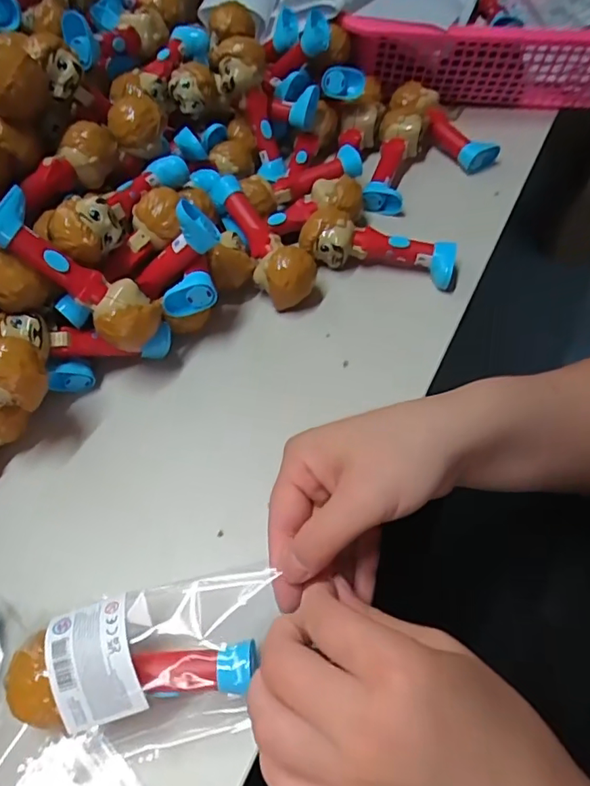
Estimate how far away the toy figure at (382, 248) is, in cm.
44.6
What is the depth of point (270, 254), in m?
0.43
